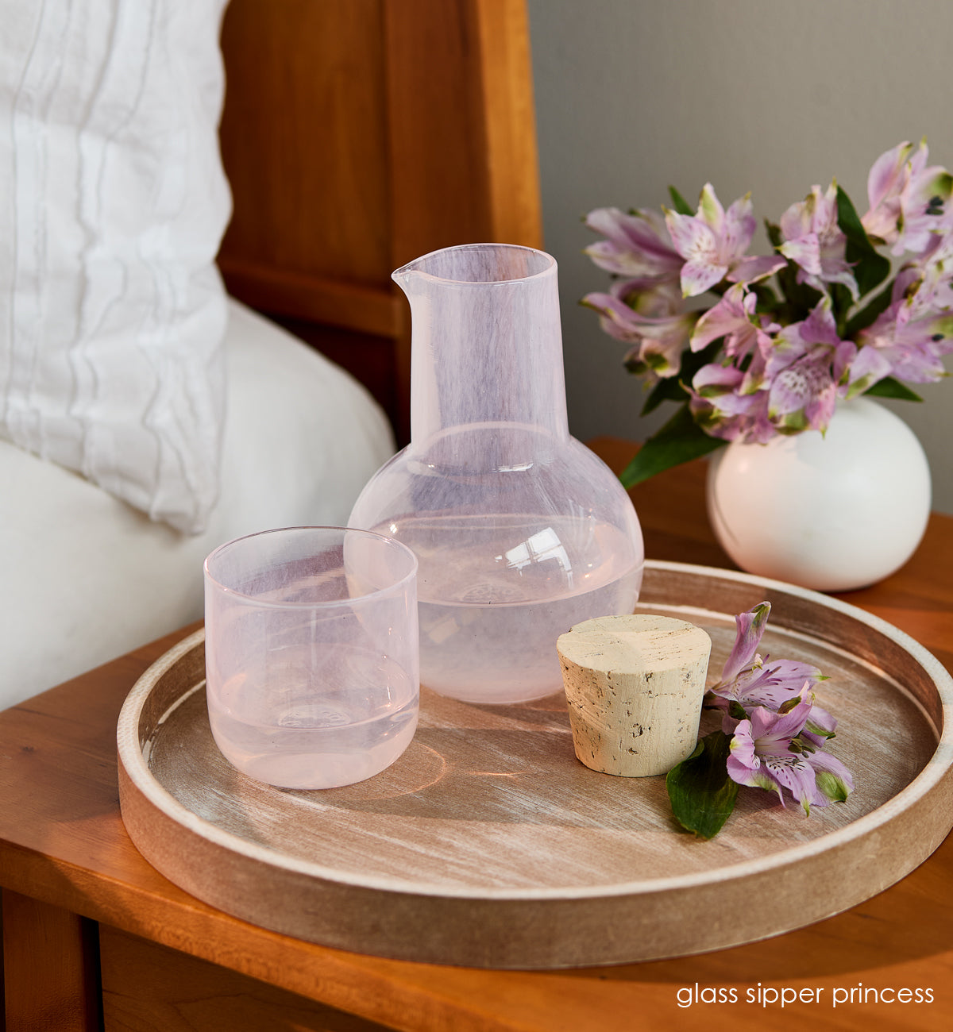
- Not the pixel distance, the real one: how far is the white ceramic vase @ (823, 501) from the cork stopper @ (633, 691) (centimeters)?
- About 24.1 cm.
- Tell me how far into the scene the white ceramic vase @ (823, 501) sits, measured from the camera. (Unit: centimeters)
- About 84.6 cm.
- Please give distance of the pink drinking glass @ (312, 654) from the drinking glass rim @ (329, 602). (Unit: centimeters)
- About 2.1 cm.
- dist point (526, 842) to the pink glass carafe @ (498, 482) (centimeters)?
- About 14.3 cm.
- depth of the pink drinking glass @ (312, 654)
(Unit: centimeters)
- About 63.5 cm.
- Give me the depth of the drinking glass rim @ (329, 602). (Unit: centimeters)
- About 64.4 cm.
